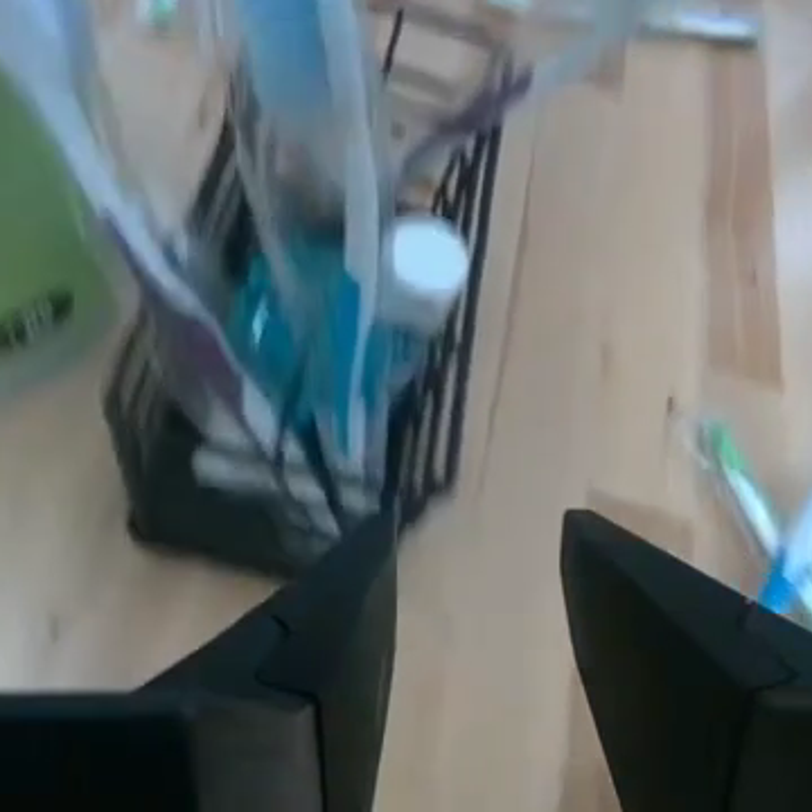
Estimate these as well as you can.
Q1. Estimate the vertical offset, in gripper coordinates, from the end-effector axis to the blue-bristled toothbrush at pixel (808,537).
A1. down by 0.085 m

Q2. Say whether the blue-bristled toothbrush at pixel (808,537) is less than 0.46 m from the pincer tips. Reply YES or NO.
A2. YES

